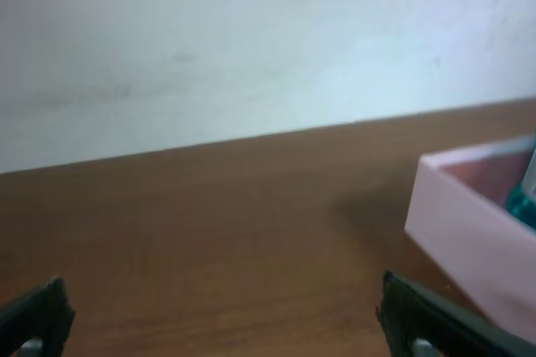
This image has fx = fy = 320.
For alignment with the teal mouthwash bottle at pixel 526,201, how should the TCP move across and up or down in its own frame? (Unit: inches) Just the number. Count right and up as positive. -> 12, -4
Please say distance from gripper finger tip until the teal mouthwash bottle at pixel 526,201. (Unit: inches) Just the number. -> 15
